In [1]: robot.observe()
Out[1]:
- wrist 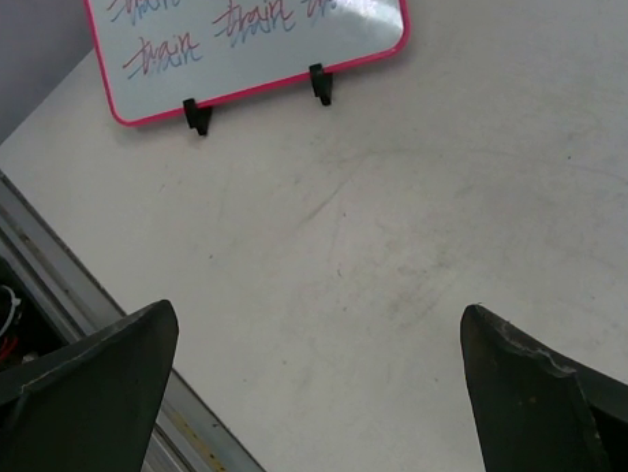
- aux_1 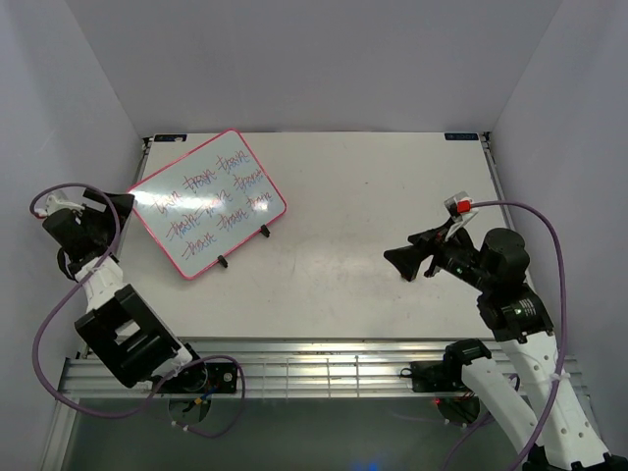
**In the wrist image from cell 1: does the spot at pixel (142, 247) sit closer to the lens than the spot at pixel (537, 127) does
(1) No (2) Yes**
(1) No

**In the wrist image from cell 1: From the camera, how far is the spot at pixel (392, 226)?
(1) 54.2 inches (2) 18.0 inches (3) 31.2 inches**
(2) 18.0 inches

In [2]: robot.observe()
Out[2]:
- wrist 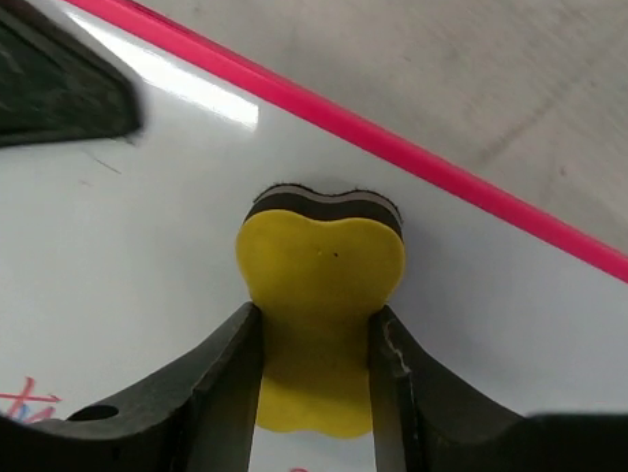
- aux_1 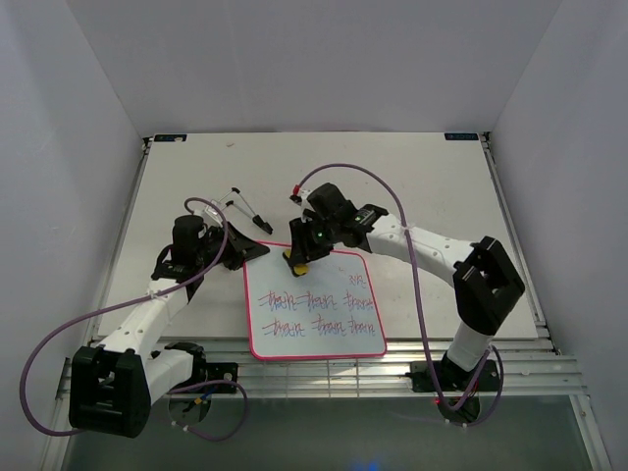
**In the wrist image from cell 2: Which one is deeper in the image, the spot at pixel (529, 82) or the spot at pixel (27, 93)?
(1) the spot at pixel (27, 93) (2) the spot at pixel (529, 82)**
(2) the spot at pixel (529, 82)

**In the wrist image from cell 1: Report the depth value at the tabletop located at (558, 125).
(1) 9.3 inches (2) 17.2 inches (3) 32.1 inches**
(2) 17.2 inches

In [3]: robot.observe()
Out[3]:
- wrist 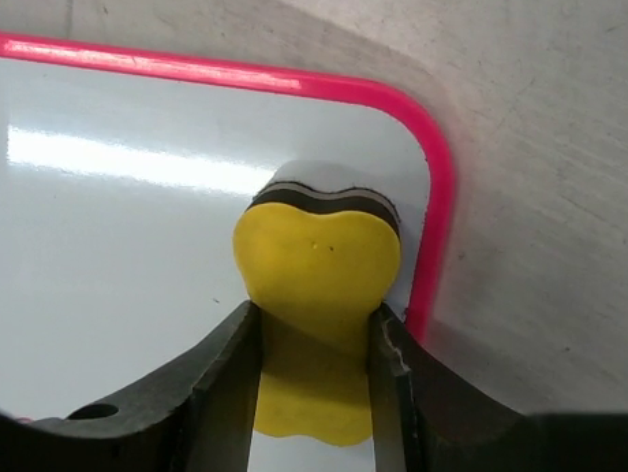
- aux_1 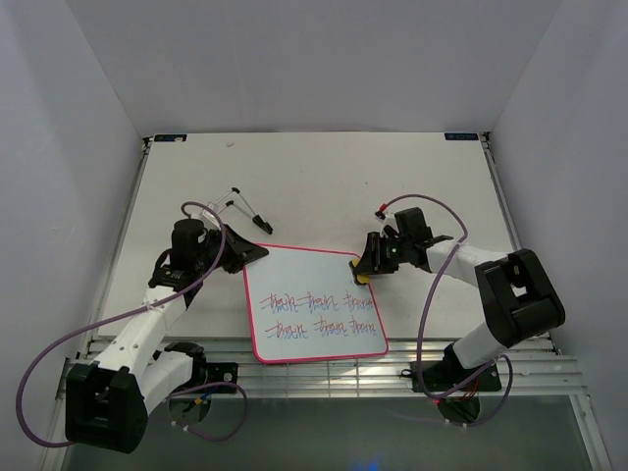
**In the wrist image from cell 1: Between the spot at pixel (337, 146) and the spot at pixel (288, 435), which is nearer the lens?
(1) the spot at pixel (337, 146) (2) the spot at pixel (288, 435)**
(2) the spot at pixel (288, 435)

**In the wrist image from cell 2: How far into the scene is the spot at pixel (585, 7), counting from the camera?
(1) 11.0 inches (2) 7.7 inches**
(2) 7.7 inches

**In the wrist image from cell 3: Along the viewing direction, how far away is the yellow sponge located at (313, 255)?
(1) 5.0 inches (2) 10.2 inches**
(1) 5.0 inches

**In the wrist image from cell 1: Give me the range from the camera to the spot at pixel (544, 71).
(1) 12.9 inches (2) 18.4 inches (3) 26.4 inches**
(2) 18.4 inches

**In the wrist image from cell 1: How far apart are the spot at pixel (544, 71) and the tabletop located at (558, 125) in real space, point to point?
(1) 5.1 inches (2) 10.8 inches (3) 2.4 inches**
(3) 2.4 inches

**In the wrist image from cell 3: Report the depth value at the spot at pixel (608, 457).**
1.2 inches.

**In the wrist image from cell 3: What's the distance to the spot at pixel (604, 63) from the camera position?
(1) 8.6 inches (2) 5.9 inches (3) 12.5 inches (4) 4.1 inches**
(4) 4.1 inches

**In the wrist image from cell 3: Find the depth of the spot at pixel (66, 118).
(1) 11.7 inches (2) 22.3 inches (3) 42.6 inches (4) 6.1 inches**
(4) 6.1 inches

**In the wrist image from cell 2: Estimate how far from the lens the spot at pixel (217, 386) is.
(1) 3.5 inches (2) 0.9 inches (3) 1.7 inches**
(1) 3.5 inches

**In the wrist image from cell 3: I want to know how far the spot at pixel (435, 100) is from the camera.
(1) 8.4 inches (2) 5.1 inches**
(2) 5.1 inches

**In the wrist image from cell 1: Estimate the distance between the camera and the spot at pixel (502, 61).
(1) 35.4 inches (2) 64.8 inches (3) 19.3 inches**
(3) 19.3 inches

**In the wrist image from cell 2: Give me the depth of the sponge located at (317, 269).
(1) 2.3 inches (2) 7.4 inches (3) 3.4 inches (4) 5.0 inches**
(4) 5.0 inches

